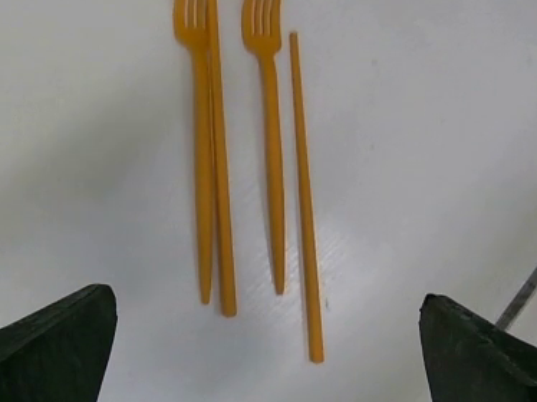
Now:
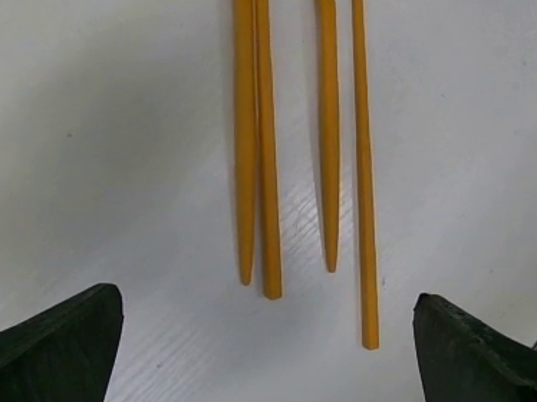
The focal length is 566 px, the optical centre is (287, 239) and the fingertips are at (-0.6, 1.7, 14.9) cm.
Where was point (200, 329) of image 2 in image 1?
[164, 344]
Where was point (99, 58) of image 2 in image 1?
[84, 118]
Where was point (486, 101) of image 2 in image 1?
[412, 153]
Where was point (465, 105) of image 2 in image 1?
[394, 157]
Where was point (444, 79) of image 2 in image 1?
[374, 135]
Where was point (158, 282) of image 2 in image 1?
[129, 301]
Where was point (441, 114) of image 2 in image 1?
[373, 164]
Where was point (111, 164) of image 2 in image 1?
[91, 203]
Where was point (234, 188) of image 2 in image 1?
[194, 223]
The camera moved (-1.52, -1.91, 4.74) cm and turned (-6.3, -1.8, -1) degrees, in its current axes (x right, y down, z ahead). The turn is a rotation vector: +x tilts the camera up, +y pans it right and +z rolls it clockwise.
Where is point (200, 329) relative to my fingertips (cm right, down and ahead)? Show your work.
Match in image 1: (164, 344)
Lens distortion: small
Corrected for the turn = (164, 344) rotated by (6.3, 1.8, 1) degrees = (183, 278)
Disparity in y = 278 - 329 = -51 px
Pixels from centre = 278 - 239 = 39 px
Depth = (focal length · move down - pixels from centre · move ahead) / disparity = (566 · (-1.91) - 39 · 4.74) / (-51) = (-1081.06 - 184.86) / (-51) = -1265.92 / (-51) = 24.8 cm
Right of the camera = (x - centre x) · depth / focal length = (200 - 287) · 24.8 / 566 = -3.8 cm
Down from the camera = (y - centre y) · depth / focal length = (329 - 239) · 24.8 / 566 = 3.9 cm
From the fingertips = (right, down, depth) - fingertips = (-3.8, 3.9, 24.8) - (-0.6, 1.7, 14.9) = (-3.2, 2.2, 9.9) cm
Between the fingers? no
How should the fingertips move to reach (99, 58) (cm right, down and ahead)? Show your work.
Match in image 1: (84, 118)
Lens distortion: small
Corrected for the turn = (84, 118) rotated by (6.3, 1.8, 1) degrees = (101, 49)
Disparity in y = 49 - 58 = -9 px, too small to triangulate
Depth ≈ 21.3 cm
Right of the camera = (x - centre x) · depth / focal length = (99 - 287) · 21.3 / 566 = -7.1 cm
Down from the camera = (y - centre y) · depth / focal length = (58 - 239) · 21.3 / 566 = -6.8 cm
From the fingertips = (right, down, depth) - fingertips = (-7.1, -6.8, 21.3) - (-0.6, 1.7, 14.9) = (-6.5, -8.5, 6.4) cm
Between the fingers? no
